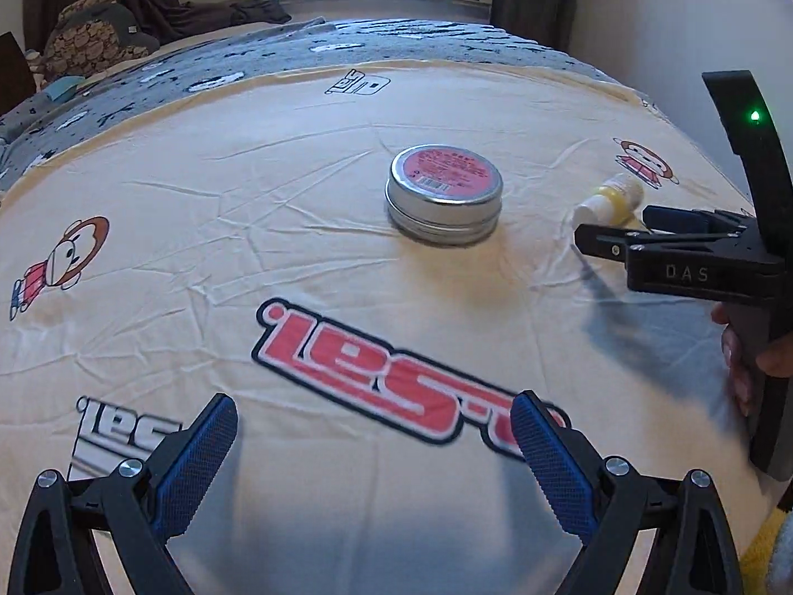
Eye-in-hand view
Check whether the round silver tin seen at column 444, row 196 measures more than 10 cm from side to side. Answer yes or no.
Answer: no
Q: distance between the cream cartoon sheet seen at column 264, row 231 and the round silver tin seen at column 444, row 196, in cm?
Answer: ~10.4 cm
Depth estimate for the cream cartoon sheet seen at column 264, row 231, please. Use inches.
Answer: ~7.5 in
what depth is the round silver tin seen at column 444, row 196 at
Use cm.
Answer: ~16.8 cm
